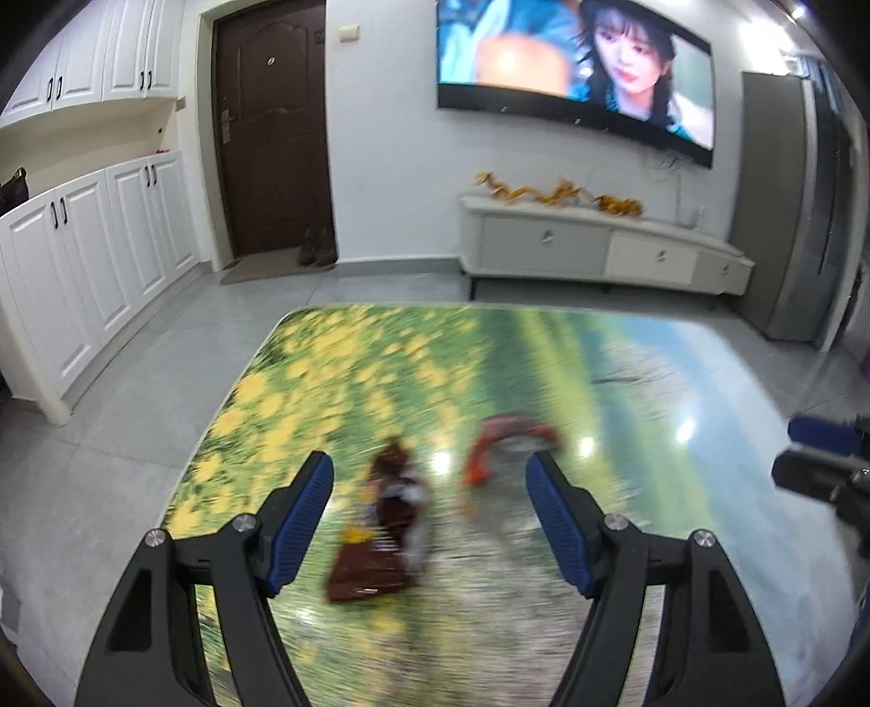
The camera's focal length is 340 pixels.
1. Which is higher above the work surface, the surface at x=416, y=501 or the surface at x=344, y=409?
The surface at x=416, y=501 is higher.
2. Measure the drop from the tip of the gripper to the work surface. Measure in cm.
The tips are 7.4 cm up.
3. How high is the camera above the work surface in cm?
The camera is at 18.2 cm.
